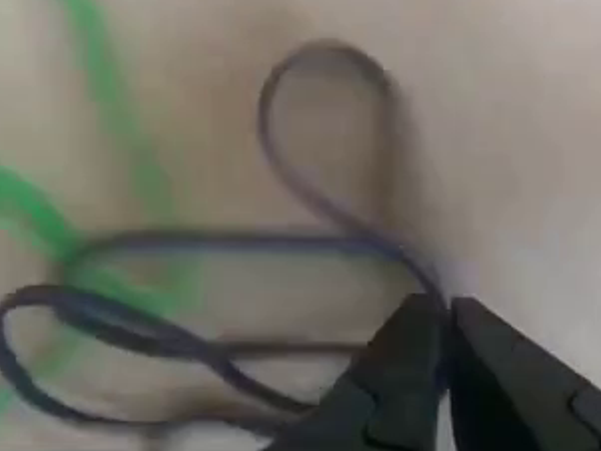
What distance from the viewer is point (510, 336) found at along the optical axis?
0.281ft

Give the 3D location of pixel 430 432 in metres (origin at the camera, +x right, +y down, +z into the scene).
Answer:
(0.013, 0.020, 0.063)

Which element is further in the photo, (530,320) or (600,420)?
(530,320)

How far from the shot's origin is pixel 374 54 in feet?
0.333

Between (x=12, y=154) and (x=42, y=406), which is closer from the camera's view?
(x=12, y=154)

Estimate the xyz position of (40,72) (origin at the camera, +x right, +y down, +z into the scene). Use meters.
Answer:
(-0.042, -0.025, 0.111)

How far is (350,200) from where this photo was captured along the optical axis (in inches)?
4.43

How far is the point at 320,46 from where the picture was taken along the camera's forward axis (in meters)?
0.102

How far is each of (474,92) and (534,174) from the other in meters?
0.018

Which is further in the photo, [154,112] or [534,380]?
[154,112]

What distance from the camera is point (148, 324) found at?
0.129m

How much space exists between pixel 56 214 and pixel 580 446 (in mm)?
97

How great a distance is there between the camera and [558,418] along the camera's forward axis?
0.207 ft

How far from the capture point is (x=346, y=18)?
10.0 cm

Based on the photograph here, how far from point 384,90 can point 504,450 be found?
0.058 metres

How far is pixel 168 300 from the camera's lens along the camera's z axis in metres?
0.127

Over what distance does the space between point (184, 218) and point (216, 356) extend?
30 millimetres

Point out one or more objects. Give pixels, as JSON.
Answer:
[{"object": "dark band", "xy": [420, 270]}]
